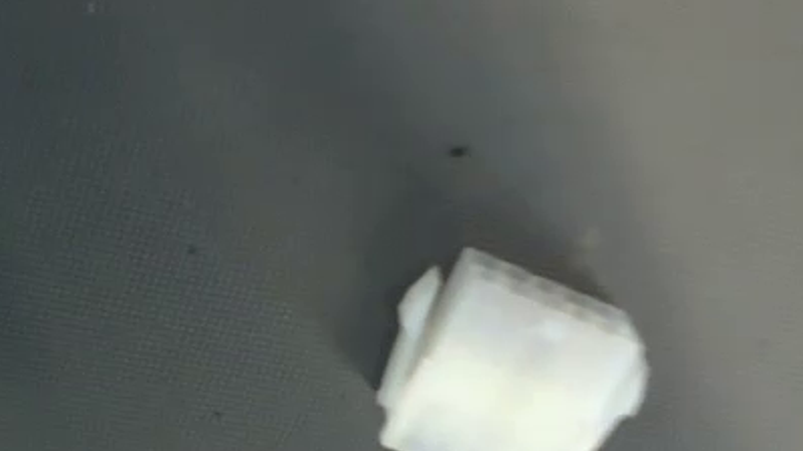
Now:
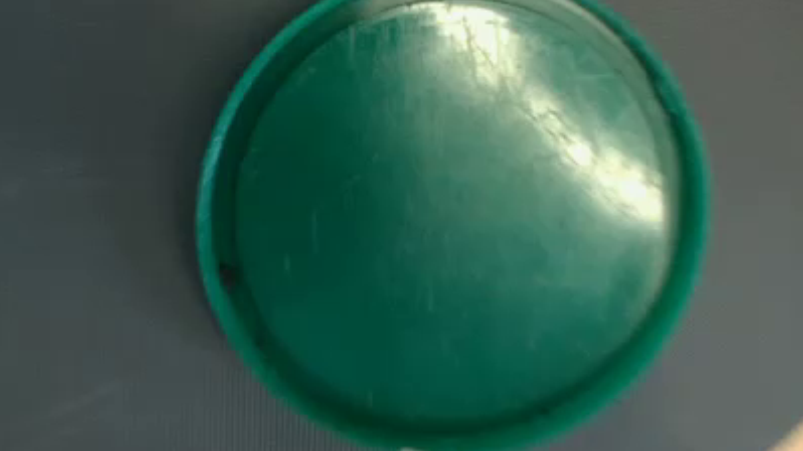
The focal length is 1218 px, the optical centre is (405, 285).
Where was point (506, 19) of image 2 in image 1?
out of view
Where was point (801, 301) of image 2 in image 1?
out of view
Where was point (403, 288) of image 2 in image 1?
out of view
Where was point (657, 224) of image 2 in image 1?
out of view
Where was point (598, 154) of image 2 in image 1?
out of view
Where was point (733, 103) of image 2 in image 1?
out of view
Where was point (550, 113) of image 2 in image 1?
out of view
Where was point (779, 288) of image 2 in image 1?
out of view
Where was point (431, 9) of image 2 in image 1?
out of view
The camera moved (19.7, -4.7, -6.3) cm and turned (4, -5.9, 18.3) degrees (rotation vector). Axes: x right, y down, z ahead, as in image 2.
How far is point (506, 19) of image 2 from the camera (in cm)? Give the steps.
Match in image 1: out of view, so can't triangulate
Depth ~ 20.0 cm
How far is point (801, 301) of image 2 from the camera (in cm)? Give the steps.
Match in image 1: out of view, so can't triangulate
Depth ~ 22.6 cm
